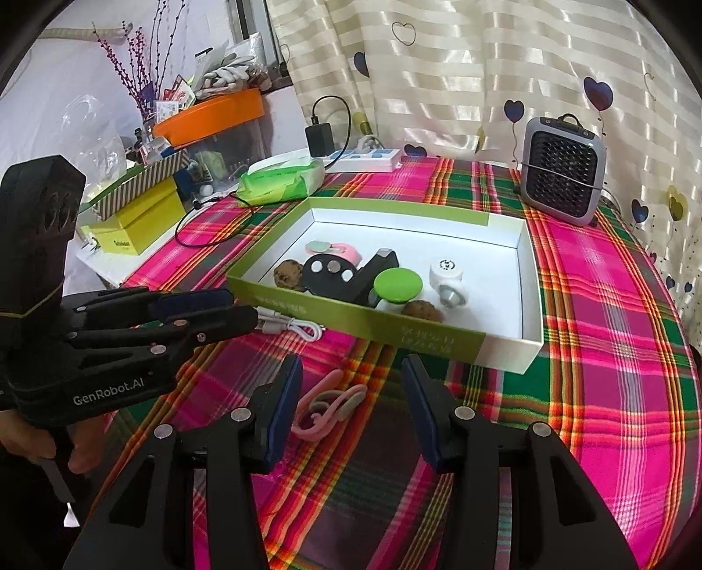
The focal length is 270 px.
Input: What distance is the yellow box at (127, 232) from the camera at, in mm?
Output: 355
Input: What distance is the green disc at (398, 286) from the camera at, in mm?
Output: 182
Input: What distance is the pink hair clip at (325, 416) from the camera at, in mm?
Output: 138
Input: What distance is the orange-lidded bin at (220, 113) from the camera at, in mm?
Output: 415
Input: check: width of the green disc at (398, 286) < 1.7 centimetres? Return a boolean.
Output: False
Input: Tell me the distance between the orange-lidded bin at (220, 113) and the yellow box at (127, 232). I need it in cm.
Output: 29.9
